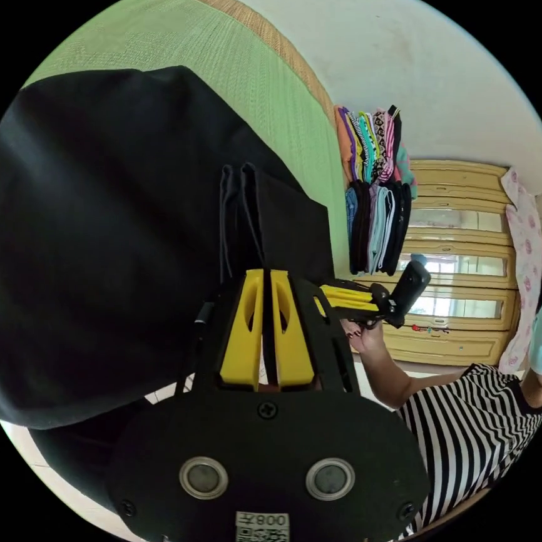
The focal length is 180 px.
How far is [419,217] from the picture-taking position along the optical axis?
3.726ft

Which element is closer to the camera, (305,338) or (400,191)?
(305,338)

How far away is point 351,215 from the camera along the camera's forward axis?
0.687m

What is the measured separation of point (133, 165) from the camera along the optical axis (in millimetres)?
97

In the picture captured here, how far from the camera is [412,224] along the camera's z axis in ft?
3.879

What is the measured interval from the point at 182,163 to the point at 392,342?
6.087 ft

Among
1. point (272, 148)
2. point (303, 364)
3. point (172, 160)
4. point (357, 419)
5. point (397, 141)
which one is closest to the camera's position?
point (357, 419)

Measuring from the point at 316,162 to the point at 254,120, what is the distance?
0.817 feet

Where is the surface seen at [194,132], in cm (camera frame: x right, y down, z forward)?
(-7.4, -13.6, 13.1)

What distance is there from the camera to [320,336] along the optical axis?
2.98 inches

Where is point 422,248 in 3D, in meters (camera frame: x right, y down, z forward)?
(1.278, -0.207, 1.154)

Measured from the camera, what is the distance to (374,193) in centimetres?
63.0

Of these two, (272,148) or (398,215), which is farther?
(398,215)

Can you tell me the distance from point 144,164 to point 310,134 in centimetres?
45.0

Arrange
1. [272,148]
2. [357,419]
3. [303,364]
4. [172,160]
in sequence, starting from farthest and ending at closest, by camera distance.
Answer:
[272,148]
[172,160]
[303,364]
[357,419]

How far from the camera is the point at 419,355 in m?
1.160

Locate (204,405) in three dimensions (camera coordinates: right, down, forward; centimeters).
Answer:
(-2.2, 4.4, 4.5)

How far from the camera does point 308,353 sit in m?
0.070

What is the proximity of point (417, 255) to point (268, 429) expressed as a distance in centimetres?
170.6

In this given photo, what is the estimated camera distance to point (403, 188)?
567mm

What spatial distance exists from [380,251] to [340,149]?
48.9cm

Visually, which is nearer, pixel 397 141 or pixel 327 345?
pixel 327 345

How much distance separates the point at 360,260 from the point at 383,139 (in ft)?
1.957
